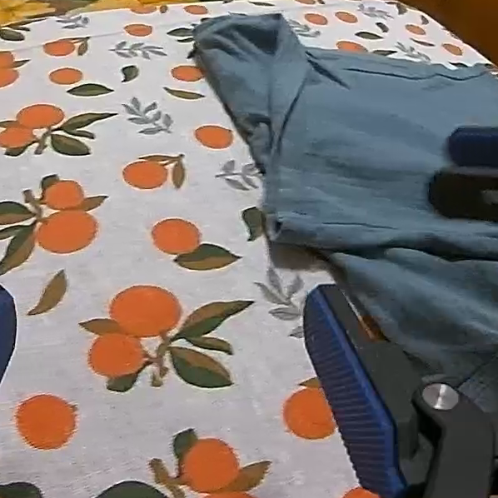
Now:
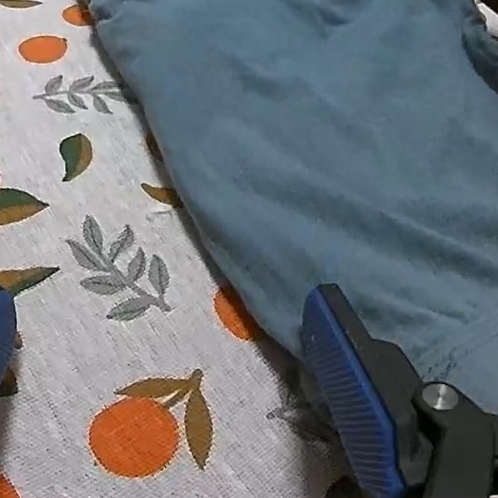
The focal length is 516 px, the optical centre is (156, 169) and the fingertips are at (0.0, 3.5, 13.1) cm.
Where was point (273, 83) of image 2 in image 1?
[382, 172]
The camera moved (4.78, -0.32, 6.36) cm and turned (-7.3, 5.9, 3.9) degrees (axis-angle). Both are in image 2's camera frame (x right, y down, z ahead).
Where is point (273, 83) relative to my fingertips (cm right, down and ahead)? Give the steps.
Match in image 1: (382, 172)
Lens distortion: too large to triangulate
Estimated depth ~ 18.4 cm
Right of the camera ~ 4.3 cm
Down from the camera ~ -3.2 cm
Offset = (right, down, depth) - fingertips = (4.3, -3.2, 18.4) - (0.0, 3.5, 13.1) = (4.3, -6.7, 5.3) cm
Between the fingers? no
